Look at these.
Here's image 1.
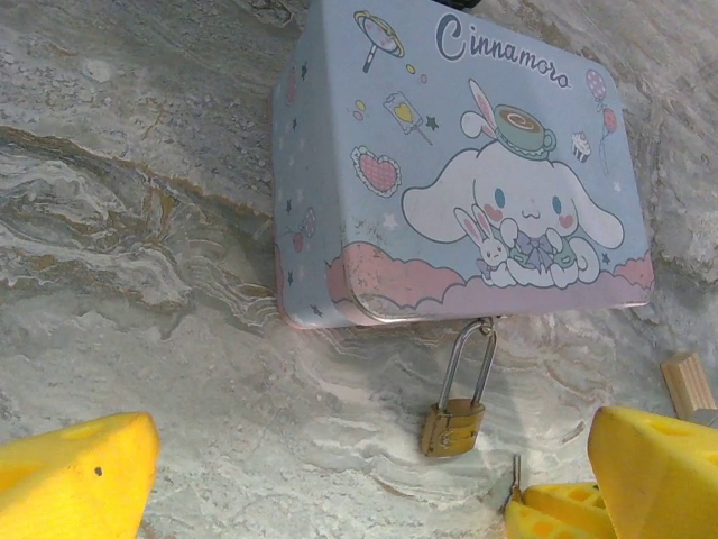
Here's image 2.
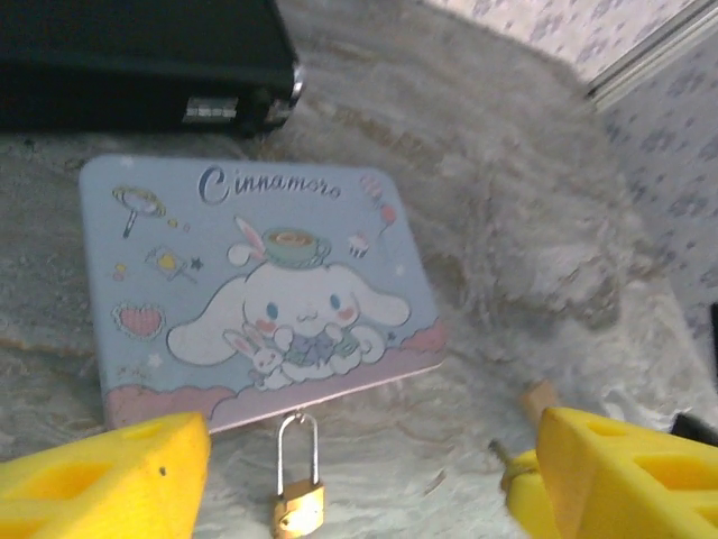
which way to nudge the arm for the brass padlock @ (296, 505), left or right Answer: left
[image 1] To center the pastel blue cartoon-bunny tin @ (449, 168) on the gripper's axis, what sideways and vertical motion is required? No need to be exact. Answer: right: 0.03 m, then up: 0.03 m
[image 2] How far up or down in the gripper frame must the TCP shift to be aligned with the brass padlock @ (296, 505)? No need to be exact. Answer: down: 0.14 m
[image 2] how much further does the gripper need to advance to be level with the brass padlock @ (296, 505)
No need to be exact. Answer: 0.09 m
